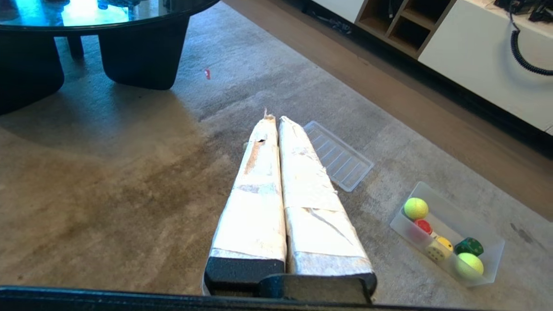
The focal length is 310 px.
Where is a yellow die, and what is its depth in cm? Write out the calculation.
Position in the image: (439, 250)
Edge pixels: (431, 258), (448, 241)
Size in the image = √((448 - 431)² + (258 - 241)²) = 24 px
True size ≈ 6.8 cm
Depth = focal length · true size / size in the image = 310 · 6.8 / 24 = 87.8 cm
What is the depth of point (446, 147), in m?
1.264
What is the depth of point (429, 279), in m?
0.839
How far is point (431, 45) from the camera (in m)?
1.436
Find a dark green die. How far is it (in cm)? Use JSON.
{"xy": [469, 245], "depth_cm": 87.4}
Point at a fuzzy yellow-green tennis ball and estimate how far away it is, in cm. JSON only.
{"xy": [415, 206], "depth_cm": 93.0}
